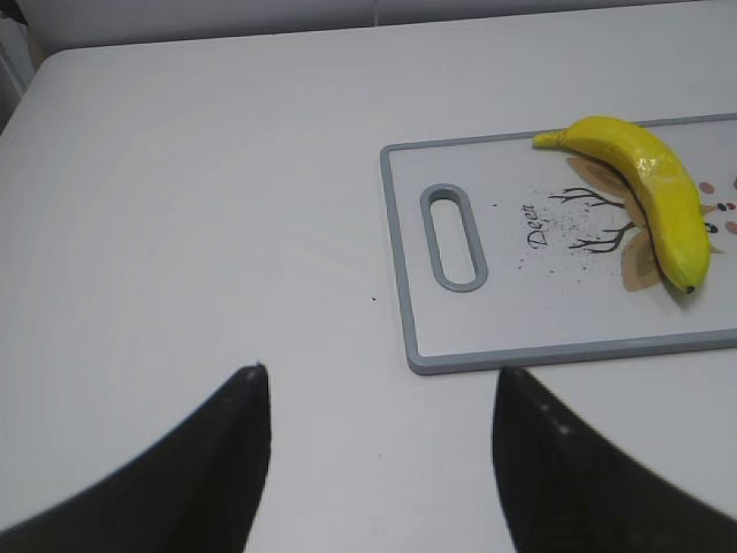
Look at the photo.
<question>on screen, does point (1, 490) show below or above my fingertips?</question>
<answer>below</answer>
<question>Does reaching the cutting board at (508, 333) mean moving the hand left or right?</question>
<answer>right</answer>
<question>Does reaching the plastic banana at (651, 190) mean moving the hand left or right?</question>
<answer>right</answer>
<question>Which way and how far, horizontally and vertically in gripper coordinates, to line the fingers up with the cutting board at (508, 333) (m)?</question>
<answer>right 0.089 and down 0.110</answer>
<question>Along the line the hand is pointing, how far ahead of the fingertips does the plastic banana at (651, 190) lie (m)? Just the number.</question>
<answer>0.319</answer>
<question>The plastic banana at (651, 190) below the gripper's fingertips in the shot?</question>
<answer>no</answer>
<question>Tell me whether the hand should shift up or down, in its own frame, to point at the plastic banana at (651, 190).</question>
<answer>down</answer>
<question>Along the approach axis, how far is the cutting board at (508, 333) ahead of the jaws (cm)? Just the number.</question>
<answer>24.3</answer>
